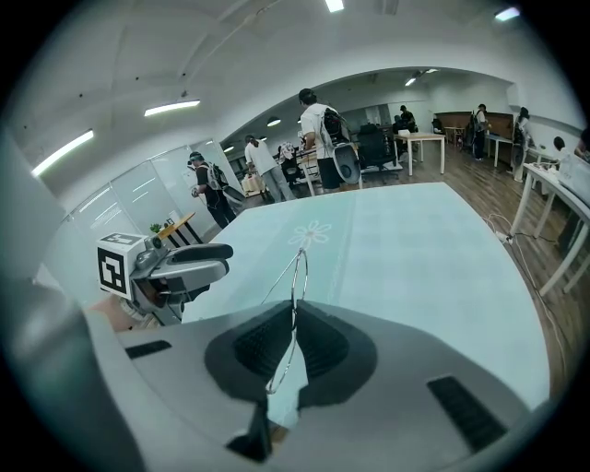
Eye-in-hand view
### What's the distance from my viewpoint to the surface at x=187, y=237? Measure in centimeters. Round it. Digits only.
282

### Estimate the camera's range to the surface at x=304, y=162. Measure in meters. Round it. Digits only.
2.27

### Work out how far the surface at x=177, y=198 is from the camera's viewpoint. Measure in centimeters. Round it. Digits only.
286

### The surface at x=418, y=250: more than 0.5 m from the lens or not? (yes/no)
No.

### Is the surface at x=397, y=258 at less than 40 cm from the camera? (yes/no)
Yes.

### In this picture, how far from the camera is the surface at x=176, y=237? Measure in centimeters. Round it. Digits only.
256

